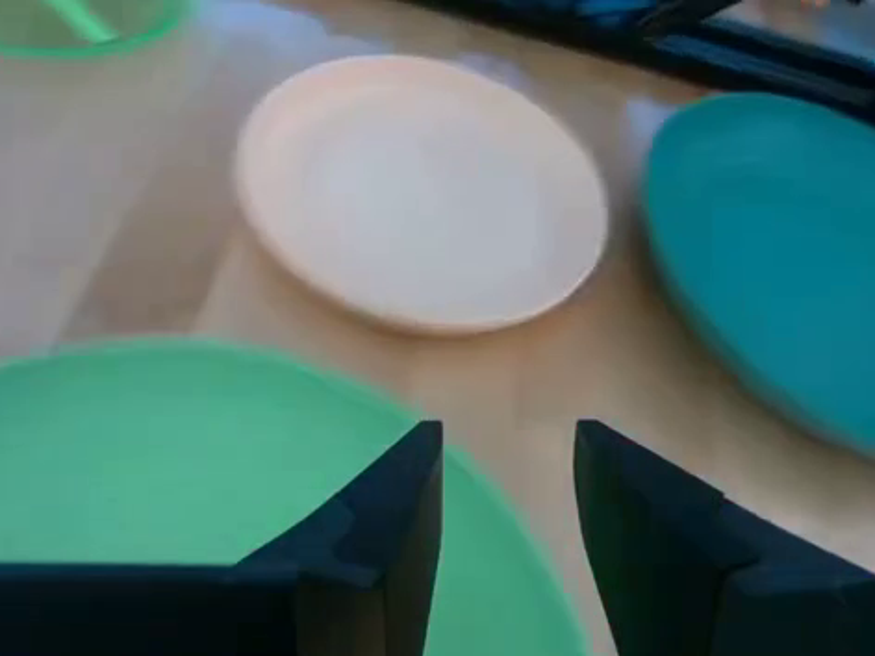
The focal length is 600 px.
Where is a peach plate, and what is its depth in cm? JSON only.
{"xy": [418, 186], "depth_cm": 31.2}
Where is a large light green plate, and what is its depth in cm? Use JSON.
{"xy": [132, 484], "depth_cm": 20.0}
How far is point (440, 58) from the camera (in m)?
0.375
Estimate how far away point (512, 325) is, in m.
0.277
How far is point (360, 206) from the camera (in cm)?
29.4
